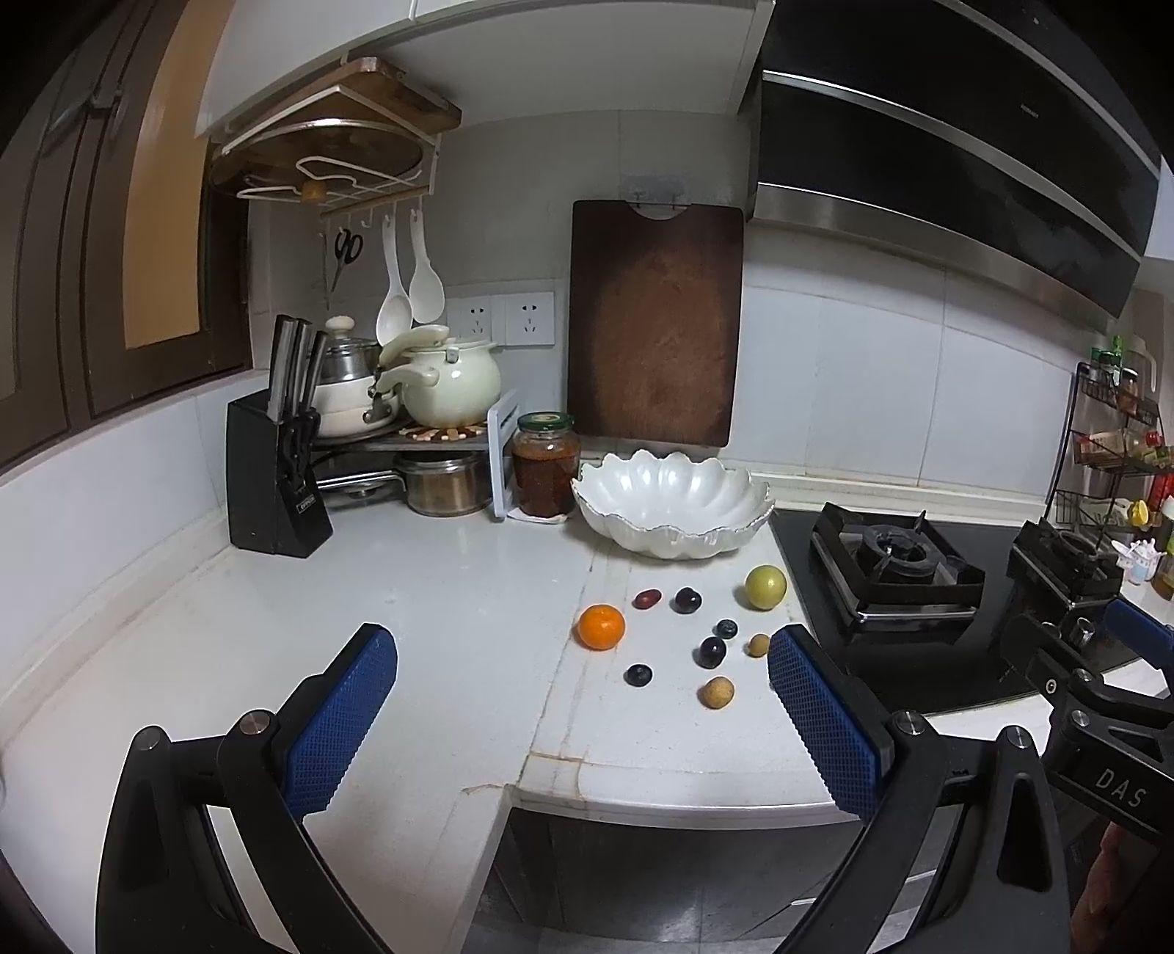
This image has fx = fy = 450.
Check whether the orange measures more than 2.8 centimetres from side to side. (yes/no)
Yes
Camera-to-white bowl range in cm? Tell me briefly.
Roughly 69.9 centimetres from the viewpoint.
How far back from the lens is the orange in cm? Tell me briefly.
It's roughly 41.0 centimetres from the lens.
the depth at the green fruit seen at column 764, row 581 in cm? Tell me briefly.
I'd say 45.1 centimetres.
